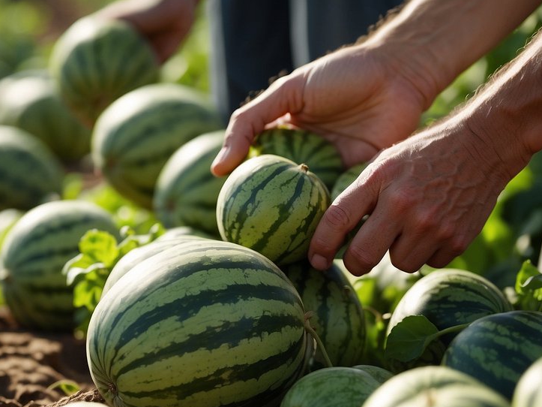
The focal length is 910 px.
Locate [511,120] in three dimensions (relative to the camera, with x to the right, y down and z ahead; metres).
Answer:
(0.76, -0.26, 2.96)

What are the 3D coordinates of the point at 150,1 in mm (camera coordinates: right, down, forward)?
(-754, -1255, 5694)

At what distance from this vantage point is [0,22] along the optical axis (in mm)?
12901

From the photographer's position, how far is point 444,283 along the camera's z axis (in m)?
3.11

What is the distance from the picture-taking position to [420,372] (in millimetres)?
2155

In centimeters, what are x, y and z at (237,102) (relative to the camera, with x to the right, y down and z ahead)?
(-22, -67, 604)

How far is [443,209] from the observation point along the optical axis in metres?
2.98

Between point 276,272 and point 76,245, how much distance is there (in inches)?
59.9

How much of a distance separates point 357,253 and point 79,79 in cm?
305

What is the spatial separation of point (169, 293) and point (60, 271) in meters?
1.56

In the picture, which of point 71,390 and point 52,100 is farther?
point 52,100

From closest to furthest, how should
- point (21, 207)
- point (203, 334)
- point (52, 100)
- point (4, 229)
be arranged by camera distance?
point (203, 334) < point (4, 229) < point (21, 207) < point (52, 100)

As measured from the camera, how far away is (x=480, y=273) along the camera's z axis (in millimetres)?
4232

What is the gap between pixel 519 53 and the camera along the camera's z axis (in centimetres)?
310

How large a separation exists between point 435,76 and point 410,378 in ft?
6.34

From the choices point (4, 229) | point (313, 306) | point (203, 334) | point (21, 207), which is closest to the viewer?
point (203, 334)

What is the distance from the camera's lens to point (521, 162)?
3051 mm

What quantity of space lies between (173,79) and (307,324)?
5.19m

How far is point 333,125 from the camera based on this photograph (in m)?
3.77

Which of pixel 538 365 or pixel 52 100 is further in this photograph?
pixel 52 100

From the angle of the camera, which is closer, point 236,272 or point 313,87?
point 236,272

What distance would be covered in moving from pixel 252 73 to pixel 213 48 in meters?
0.38

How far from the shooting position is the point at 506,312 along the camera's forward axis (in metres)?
2.96
